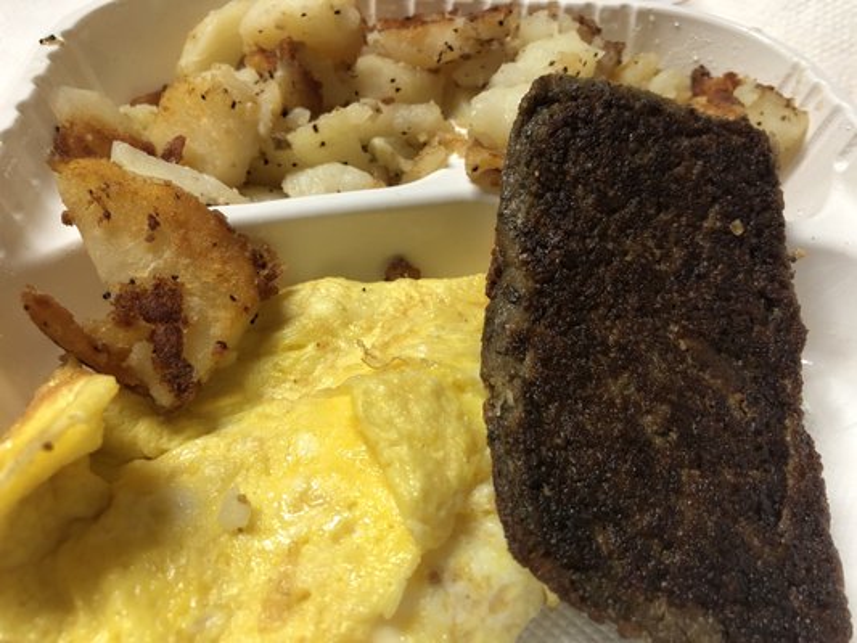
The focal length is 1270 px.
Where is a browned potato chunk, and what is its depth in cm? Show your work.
Location: (156, 282)
Edges: (92, 159), (205, 378)
Size in the image = √((205 - 92)² + (378 - 159)²) = 246 px
Real size ≈ 4.2 cm
Depth = focal length · real size / size in the image = 1270 · 4.2 / 246 = 21.7 cm
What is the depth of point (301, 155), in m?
0.259
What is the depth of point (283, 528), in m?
0.199
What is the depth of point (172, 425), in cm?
21.5
